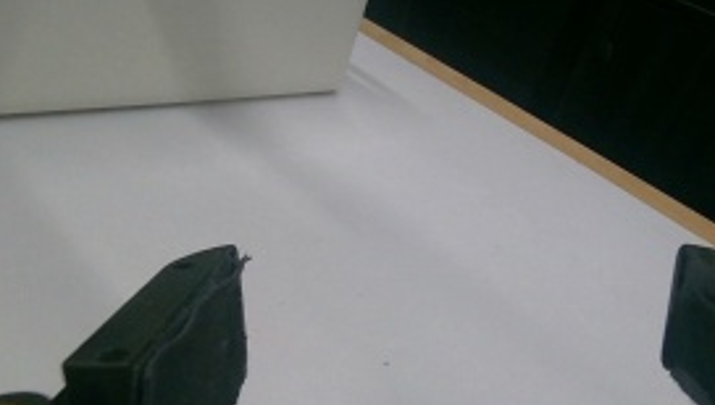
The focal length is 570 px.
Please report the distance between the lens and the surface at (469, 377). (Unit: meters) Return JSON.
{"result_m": 0.235}
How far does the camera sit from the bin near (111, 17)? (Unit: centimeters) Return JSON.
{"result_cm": 31.9}
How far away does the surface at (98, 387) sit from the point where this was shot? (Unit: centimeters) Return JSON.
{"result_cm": 6.4}
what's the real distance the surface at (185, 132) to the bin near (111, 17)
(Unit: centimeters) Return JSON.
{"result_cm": 7.1}
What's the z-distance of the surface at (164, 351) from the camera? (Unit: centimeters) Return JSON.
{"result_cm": 6.8}
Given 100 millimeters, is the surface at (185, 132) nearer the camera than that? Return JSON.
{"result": false}
